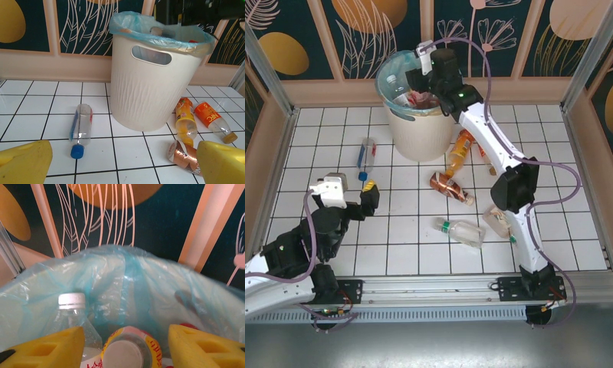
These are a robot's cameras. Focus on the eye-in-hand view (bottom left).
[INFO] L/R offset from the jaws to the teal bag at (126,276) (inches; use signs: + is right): 0.1
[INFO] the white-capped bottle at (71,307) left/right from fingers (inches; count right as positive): -2.4
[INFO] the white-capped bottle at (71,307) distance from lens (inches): 7.0
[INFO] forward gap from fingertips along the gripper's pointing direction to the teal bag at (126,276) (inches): 4.1
